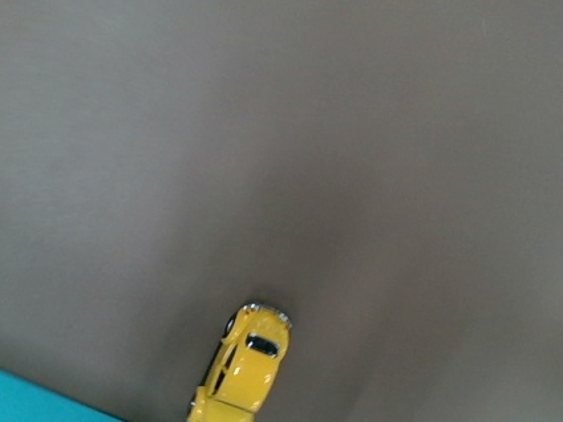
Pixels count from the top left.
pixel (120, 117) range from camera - 0.35 metres
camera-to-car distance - 0.35 metres
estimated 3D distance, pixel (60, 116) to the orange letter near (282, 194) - Not in view
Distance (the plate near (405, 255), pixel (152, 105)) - Not in frame
